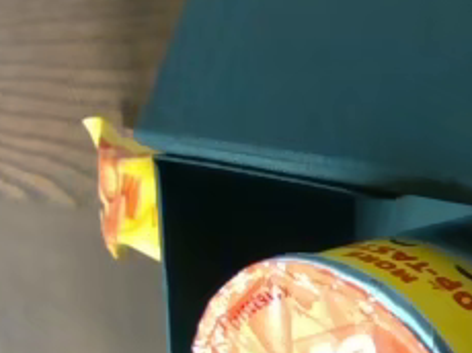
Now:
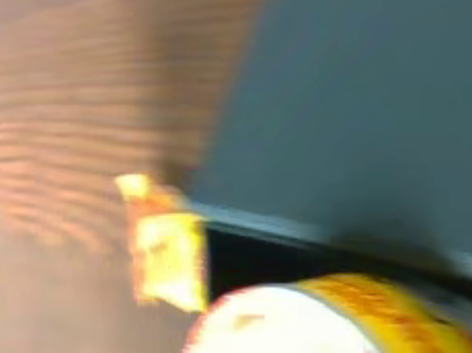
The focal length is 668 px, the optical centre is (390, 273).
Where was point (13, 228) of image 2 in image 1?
out of view
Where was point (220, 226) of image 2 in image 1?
[175, 158]
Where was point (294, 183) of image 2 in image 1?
[262, 102]
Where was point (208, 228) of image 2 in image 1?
[160, 160]
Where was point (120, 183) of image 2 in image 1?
[85, 128]
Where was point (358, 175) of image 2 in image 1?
[335, 87]
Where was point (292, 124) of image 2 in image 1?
[259, 35]
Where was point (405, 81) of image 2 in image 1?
out of view
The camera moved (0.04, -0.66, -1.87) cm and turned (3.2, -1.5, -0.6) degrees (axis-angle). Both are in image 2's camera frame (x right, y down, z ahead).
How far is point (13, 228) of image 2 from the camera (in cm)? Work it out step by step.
In image 1: out of view, so can't triangulate
Depth ≈ 47.6 cm
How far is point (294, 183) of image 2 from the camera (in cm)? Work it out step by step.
In image 1: (262, 102)
Lens distortion: small
Corrected for the turn = (262, 102) rotated by (-3.2, 1.5, 0.6) degrees = (283, 141)
Shift in y = 141 - 183 = -42 px
Pixels from centre = 141 - 273 = -132 px
Depth = (focal length * move down - pixels from centre * move ahead) / shift = (668 * (-0.66) - (-132) * (-1.87)) / (-42) = (-440.88 - 246.84) / (-42) = -687.72 / (-42) = 16.4 cm
